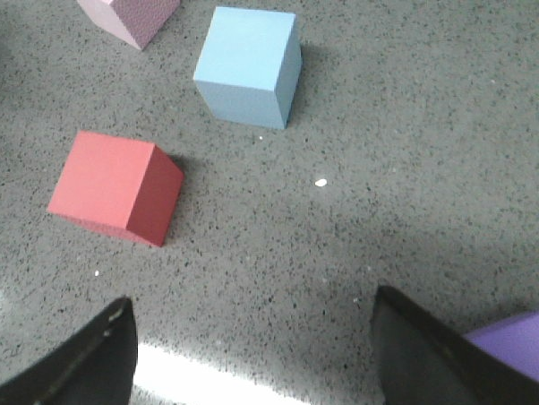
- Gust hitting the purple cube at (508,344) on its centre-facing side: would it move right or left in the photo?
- Right.
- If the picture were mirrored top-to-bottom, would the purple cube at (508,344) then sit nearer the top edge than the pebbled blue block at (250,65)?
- Yes.
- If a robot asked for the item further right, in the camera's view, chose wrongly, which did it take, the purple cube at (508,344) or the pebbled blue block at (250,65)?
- The pebbled blue block.
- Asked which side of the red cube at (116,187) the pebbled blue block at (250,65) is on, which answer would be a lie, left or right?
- Left.
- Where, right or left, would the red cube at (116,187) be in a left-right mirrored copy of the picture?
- Right.
